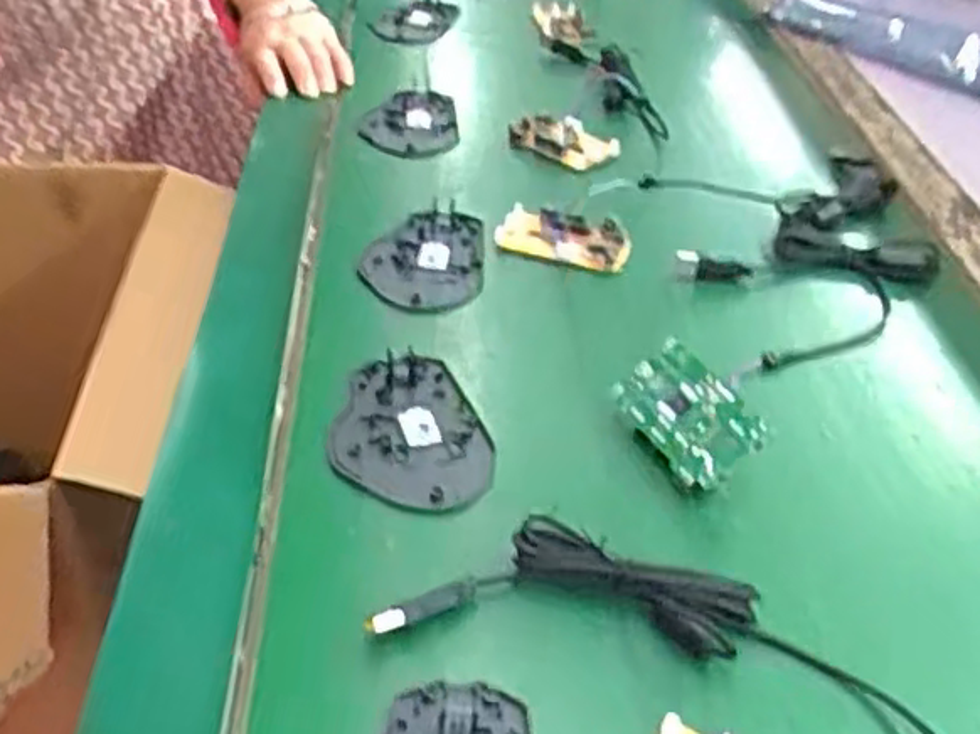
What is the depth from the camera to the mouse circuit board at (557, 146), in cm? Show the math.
Opposite edges: (515, 120), (614, 159)
Real span parallel to the image plane ≈ 7.9 cm
Apparent span = √((614 - 515)² + (159 - 120)²) = 106 px
Focal length ≈ 1040 px
Distance from the camera = focal length × real span / apparent span = 1040 × 7.9 / 106 = 77.5 cm
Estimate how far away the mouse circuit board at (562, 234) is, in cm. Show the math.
Opposite edges: (495, 228), (631, 248)
Real span parallel to the image plane ≈ 8.6 cm
Apparent span = √((631 - 495)² + (248 - 228)²) = 137 px
Distance from the camera = focal length × real span / apparent span = 1040 × 8.6 / 137 = 65.3 cm
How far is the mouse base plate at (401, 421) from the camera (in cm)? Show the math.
Opposite edges: (326, 445), (495, 445)
Real span parallel to the image plane ≈ 8.2 cm
Apparent span = 495 - 326 = 169 px
Distance from the camera = focal length × real span / apparent span = 1040 × 8.2 / 169 = 50.5 cm
